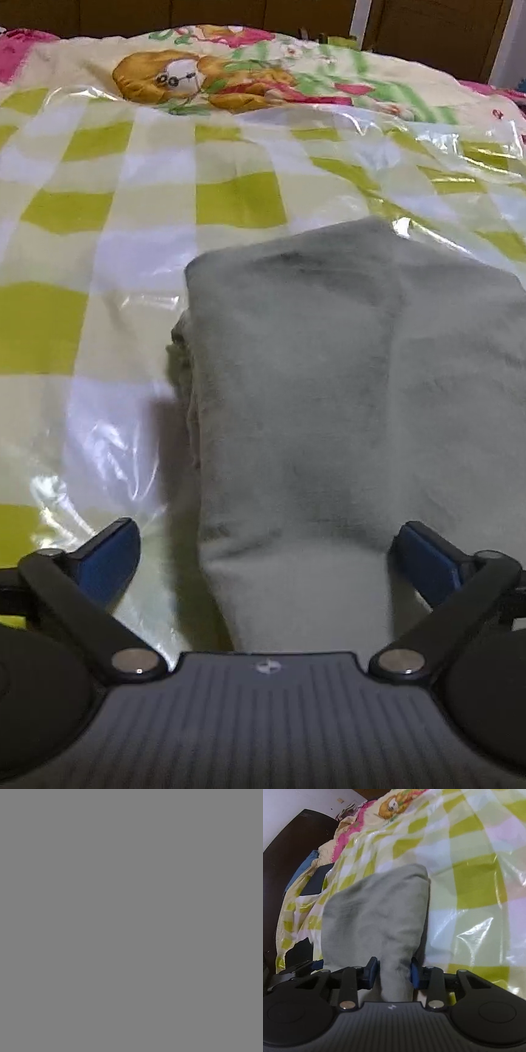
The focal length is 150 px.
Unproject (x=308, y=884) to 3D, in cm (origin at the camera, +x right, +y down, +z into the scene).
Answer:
(-44.8, -19.0, 67.0)

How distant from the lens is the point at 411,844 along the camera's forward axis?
23.4 centimetres

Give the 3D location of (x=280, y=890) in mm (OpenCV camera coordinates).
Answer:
(-758, -205, 774)

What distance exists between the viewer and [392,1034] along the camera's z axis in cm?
3.9

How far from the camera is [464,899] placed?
0.140 metres

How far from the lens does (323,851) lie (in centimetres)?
78.6

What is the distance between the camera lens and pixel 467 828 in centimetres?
16.9

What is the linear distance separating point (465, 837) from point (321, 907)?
1.610 feet

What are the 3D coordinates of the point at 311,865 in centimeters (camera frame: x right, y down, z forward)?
(-48.3, -32.8, 73.2)

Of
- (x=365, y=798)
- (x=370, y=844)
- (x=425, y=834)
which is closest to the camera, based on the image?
(x=425, y=834)

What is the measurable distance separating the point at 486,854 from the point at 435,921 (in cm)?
9.7

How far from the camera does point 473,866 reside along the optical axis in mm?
140

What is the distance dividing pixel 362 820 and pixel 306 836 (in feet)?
1.819

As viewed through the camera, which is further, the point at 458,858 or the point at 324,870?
the point at 324,870

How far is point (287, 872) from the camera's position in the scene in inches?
32.11

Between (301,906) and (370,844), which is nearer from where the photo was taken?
(370,844)

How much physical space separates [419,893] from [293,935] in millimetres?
686

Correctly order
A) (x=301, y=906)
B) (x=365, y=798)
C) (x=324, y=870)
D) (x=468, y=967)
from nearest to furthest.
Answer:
(x=468, y=967)
(x=301, y=906)
(x=324, y=870)
(x=365, y=798)

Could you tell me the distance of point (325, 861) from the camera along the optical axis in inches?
30.00

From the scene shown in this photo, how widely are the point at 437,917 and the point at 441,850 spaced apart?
97 millimetres

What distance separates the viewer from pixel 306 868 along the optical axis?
736mm

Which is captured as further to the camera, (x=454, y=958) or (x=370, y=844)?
(x=370, y=844)

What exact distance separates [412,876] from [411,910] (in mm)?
42
